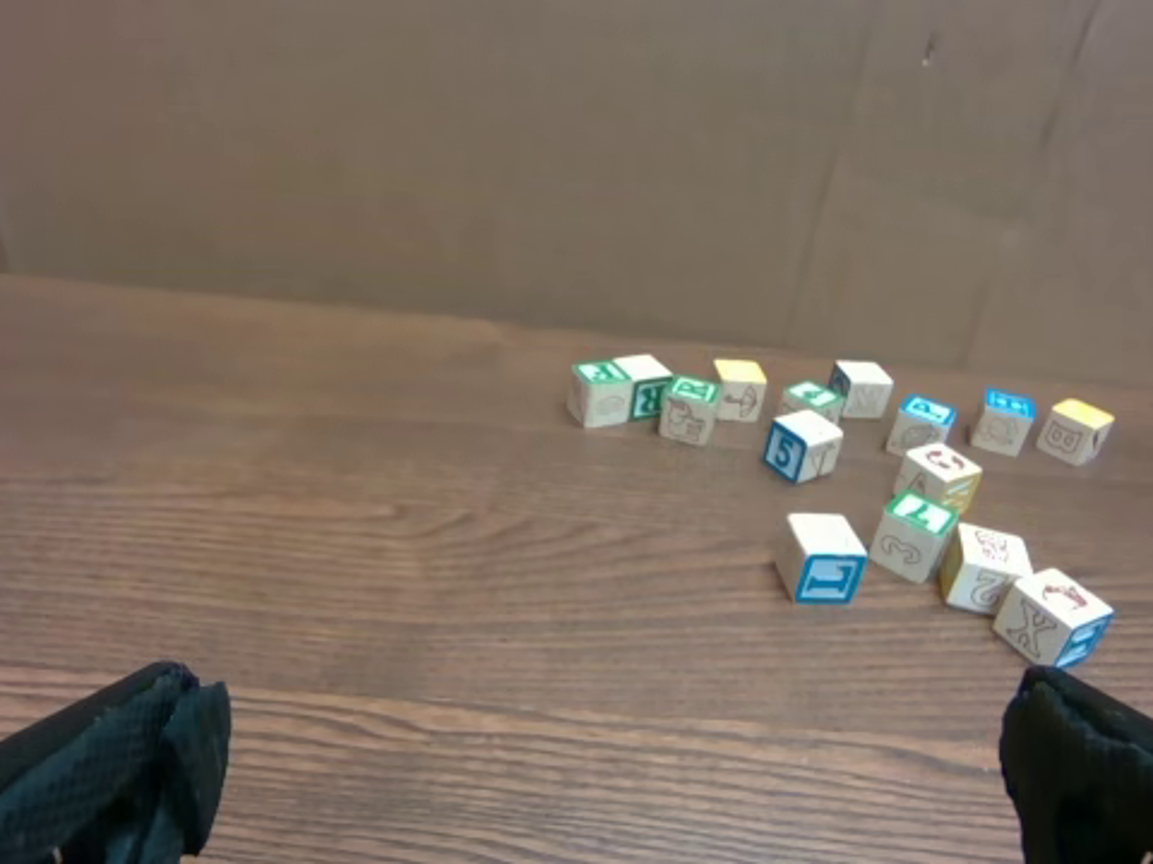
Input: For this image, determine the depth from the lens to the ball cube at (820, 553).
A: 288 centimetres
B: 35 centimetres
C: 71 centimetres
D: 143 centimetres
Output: B: 35 centimetres
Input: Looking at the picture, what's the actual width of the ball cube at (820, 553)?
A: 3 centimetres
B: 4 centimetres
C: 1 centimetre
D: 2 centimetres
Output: B: 4 centimetres
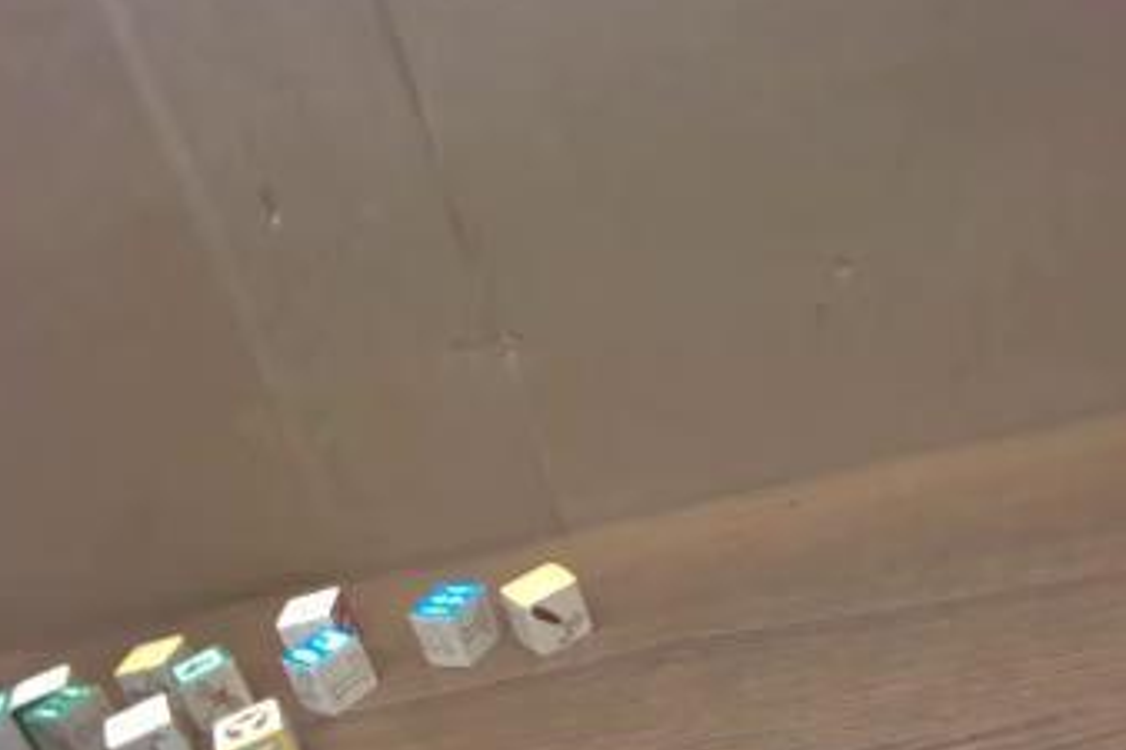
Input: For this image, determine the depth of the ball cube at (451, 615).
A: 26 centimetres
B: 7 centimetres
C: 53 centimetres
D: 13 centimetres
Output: C: 53 centimetres
